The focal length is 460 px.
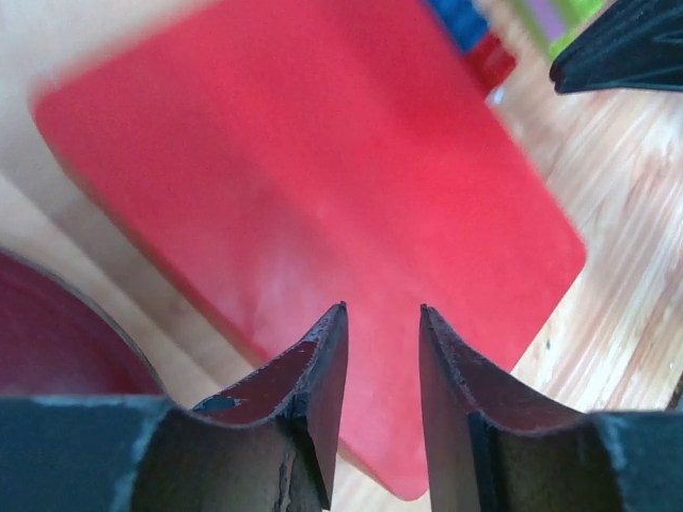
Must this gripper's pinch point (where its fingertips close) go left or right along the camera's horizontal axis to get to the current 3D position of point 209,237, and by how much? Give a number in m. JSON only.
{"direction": "left", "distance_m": 0.069}

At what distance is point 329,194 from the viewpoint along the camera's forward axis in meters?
0.225

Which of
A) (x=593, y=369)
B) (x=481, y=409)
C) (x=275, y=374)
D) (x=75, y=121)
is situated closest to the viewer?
(x=481, y=409)

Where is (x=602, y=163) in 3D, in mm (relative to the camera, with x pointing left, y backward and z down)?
(-241, -404, -85)

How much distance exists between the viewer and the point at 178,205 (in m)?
0.199

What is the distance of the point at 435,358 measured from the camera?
3.96 inches

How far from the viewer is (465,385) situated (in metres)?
0.083

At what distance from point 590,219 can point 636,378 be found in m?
0.152

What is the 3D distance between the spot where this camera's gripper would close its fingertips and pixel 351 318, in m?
0.074

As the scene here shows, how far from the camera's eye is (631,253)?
1.335 ft

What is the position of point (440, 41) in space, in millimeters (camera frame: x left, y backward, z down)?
(-57, -262, -124)

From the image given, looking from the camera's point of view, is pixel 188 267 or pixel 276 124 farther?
pixel 276 124

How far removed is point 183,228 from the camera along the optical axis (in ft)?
0.651

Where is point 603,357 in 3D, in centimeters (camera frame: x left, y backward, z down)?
(-22.7, -37.8, 8.9)

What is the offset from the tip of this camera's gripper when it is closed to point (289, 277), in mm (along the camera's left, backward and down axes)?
(36, -64, -9)

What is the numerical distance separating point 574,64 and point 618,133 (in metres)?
0.299

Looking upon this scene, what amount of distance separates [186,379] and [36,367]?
0.066 m

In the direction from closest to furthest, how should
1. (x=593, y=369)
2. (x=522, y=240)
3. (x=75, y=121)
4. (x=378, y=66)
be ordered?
(x=75, y=121), (x=378, y=66), (x=522, y=240), (x=593, y=369)

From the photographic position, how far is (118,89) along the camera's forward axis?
19.6 cm

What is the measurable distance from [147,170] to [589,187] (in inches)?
14.23

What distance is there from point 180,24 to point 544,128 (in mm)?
298

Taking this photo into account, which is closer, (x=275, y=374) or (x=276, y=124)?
(x=275, y=374)

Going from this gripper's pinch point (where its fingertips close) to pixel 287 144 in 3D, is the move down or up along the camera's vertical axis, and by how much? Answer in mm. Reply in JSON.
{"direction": "up", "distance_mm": 71}

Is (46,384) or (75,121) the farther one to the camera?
(46,384)

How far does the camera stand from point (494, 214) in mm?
262

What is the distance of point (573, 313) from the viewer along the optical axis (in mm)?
370

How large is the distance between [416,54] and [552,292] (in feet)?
0.530
